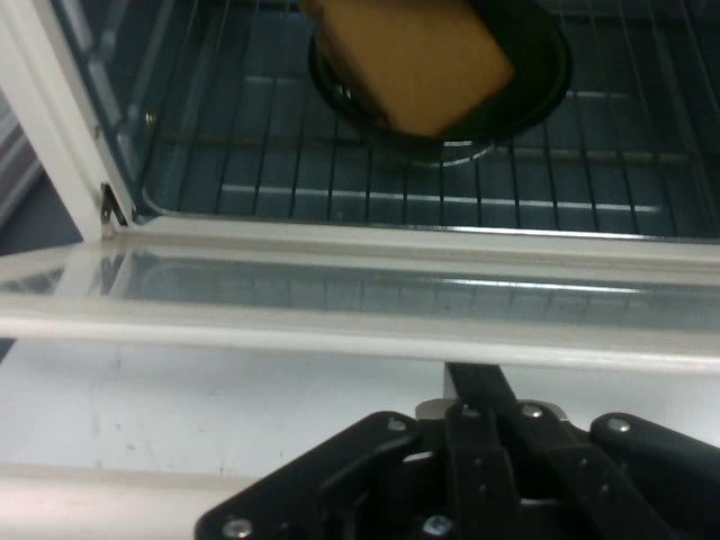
Taking depth into account, what's the distance between the spot at pixel [352, 467] and the spot at pixel [655, 467]? Give it in centimetres. Digits only. 5.7
What distance is the spot at pixel [352, 467] from the camera at? Give it in centimetres. Digits only. 11.8
Tell me how far into the scene the spot at pixel [315, 471] sits, measured from the camera. Give it in centimetres. Digits only. 11.6
How much distance separates the camera from the spot at pixel [655, 467]? Give it in centimetres. Digits only. 12.8
How far does the spot at pixel [631, 437] lie from the point of view of this shot? Give it in centimetres. Digits only. 13.1
